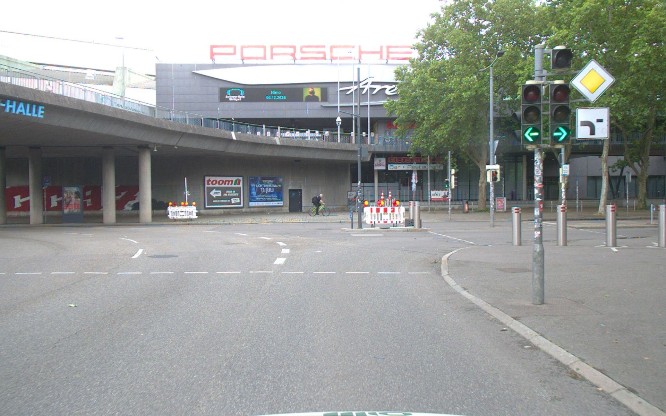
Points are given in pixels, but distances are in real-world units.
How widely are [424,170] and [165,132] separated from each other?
97.4ft

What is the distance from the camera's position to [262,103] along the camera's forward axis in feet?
208

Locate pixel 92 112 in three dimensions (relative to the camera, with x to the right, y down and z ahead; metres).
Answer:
(-13.69, -4.92, 31.21)

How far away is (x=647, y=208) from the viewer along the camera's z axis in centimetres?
4905

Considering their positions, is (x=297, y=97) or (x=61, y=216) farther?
(x=297, y=97)

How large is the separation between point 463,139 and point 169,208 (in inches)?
915

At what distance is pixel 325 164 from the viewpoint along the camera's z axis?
56.5 meters

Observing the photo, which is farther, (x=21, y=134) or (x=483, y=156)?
(x=483, y=156)

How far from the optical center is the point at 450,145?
4842 cm

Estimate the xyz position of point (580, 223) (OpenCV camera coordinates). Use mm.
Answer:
(14754, 1063, 34126)

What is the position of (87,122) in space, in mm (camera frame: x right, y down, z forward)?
(-14276, -4431, 31866)

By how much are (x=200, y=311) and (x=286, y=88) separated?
189 feet

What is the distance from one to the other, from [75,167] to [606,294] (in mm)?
47376

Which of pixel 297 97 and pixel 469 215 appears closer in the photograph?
pixel 469 215

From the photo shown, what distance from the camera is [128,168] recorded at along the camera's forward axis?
48.1 m

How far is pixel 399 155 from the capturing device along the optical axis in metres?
57.0

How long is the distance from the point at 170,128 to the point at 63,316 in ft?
106

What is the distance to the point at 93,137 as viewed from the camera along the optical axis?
113 ft

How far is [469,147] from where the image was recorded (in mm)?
54941

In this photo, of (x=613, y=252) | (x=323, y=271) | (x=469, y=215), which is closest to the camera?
(x=323, y=271)

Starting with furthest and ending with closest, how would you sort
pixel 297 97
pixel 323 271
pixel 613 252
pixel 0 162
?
pixel 297 97 → pixel 0 162 → pixel 613 252 → pixel 323 271

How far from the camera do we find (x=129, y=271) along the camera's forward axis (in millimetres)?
12349

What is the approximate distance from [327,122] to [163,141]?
35.1 metres
